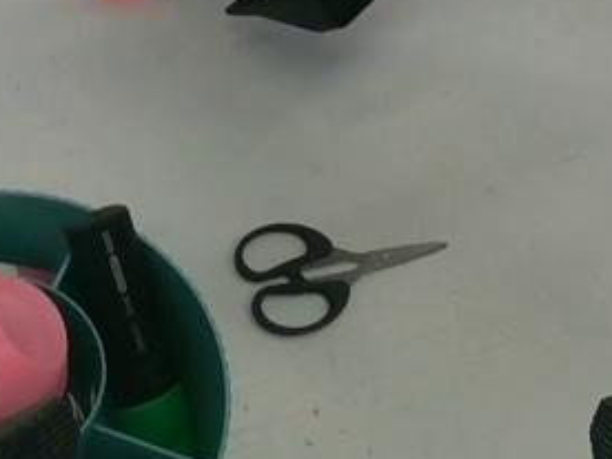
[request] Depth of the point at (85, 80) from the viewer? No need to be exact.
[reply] 46 cm
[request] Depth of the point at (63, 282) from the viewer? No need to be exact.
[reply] 30 cm
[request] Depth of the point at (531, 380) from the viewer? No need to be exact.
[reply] 44 cm
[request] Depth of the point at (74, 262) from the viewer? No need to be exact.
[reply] 30 cm
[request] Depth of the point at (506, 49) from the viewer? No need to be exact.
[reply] 55 cm
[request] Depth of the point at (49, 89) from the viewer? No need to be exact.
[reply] 45 cm
